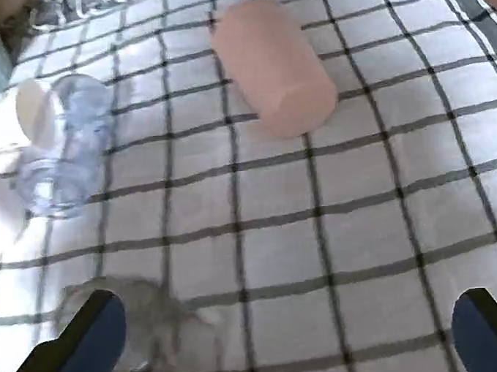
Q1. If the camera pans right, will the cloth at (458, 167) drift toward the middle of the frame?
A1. yes

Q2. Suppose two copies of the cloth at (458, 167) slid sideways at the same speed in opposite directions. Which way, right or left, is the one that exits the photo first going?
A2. right

